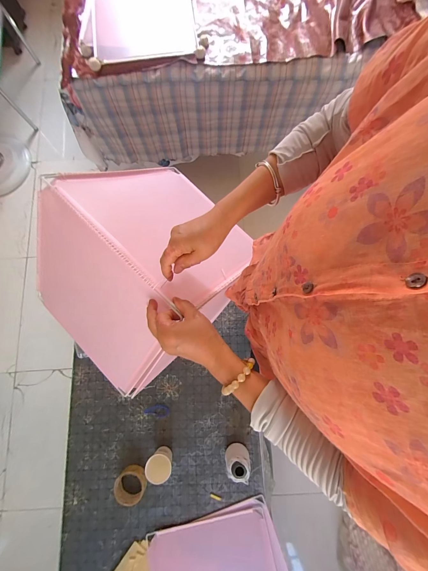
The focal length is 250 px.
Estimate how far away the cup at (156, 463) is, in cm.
71.3
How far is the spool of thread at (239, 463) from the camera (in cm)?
71.8
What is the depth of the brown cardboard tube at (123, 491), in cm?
73.6
